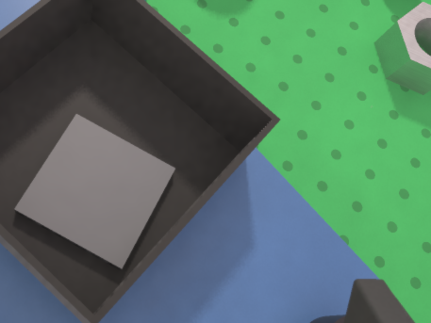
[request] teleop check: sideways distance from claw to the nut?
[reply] Something like 13.9 cm to the right.
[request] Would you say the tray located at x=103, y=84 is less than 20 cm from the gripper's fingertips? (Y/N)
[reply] Y
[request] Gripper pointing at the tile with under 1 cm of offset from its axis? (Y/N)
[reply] N
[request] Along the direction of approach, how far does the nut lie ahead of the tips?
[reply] Estimated 16.3 cm.
